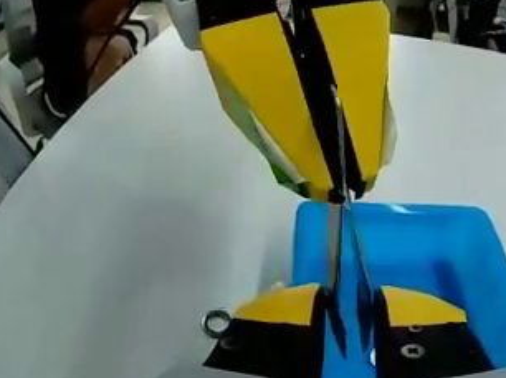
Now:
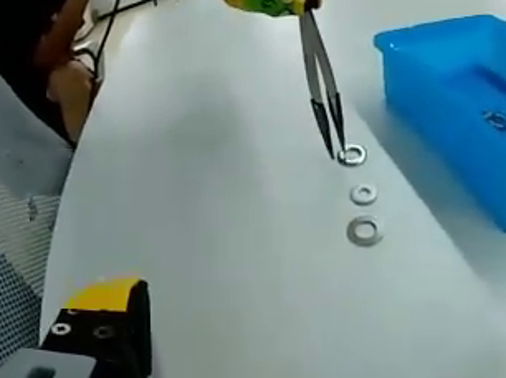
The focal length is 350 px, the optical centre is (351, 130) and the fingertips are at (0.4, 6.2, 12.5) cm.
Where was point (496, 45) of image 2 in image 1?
[471, 250]
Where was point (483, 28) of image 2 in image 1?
[462, 224]
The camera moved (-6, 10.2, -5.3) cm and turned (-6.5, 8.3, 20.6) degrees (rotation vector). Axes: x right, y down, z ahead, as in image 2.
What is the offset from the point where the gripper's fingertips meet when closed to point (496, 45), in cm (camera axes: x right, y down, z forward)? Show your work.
Match in image 1: (471, 250)
Lens distortion: too large to triangulate
Estimated depth ≈ 28.1 cm
Right of the camera ≈ 12.7 cm
Down from the camera ≈ -7.5 cm
From the fingertips = (right, down, depth) − fingertips = (12.7, -7.5, 28.1) − (0.4, 6.2, 12.5) = (12.3, -13.7, 15.6) cm
Between the fingers? no
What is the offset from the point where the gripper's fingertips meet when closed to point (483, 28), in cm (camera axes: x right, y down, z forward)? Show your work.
Match in image 1: (462, 224)
Lens distortion: too large to triangulate
Estimated depth ≈ 28.2 cm
Right of the camera ≈ 11.5 cm
Down from the camera ≈ -8.9 cm
From the fingertips = (right, down, depth) − fingertips = (11.5, -8.9, 28.2) − (0.4, 6.2, 12.5) = (11.1, -15.1, 15.7) cm
Between the fingers? no
